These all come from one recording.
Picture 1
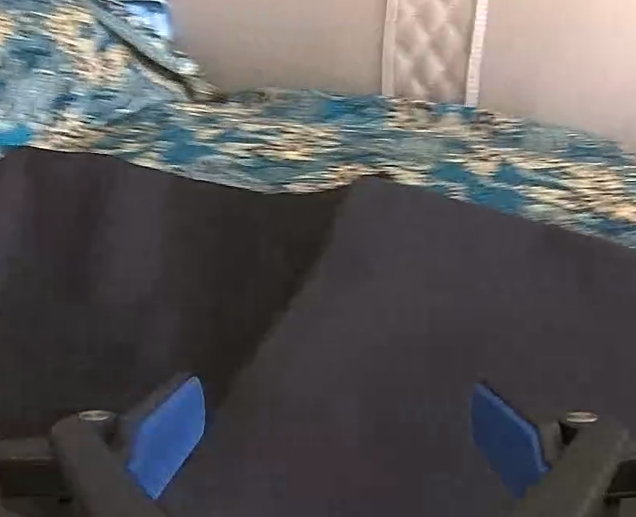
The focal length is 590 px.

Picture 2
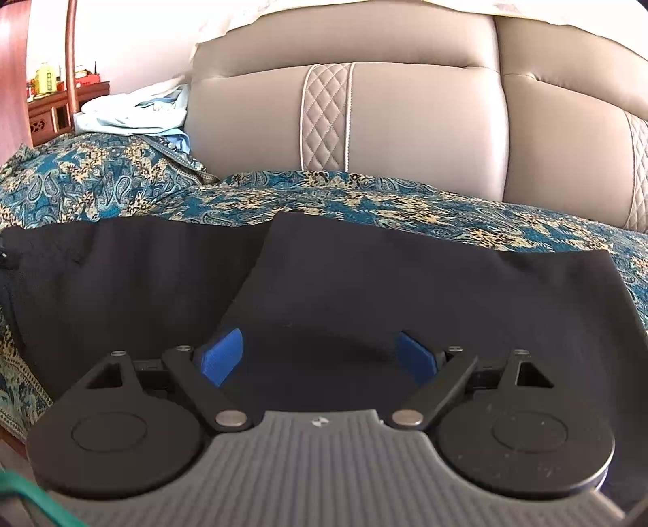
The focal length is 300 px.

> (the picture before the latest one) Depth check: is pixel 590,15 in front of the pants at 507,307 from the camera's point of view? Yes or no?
no
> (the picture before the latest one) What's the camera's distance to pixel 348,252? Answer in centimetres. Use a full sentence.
From where the picture was taken, pixel 348,252 is about 24.4 centimetres away.
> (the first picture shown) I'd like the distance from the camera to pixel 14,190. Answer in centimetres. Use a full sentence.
The range from the camera to pixel 14,190 is 29.8 centimetres.
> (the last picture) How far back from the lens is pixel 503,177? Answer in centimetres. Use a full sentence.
The distance from the camera to pixel 503,177 comes out to 44.6 centimetres.
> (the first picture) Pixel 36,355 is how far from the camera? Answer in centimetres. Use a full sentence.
The range from the camera to pixel 36,355 is 22.1 centimetres.
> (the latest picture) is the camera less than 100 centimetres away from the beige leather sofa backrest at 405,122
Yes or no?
yes
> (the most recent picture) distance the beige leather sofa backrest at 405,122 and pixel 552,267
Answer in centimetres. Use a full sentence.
The beige leather sofa backrest at 405,122 and pixel 552,267 sit about 35.3 centimetres from each other.
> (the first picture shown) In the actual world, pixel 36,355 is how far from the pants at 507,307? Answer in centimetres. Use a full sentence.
A straight line from pixel 36,355 to the pants at 507,307 would be 18.6 centimetres long.
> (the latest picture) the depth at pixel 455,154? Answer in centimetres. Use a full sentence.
Pixel 455,154 is at a depth of 44.4 centimetres.
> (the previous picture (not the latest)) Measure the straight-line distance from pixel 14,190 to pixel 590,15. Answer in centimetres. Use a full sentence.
The distance from pixel 14,190 to pixel 590,15 is 46.5 centimetres.
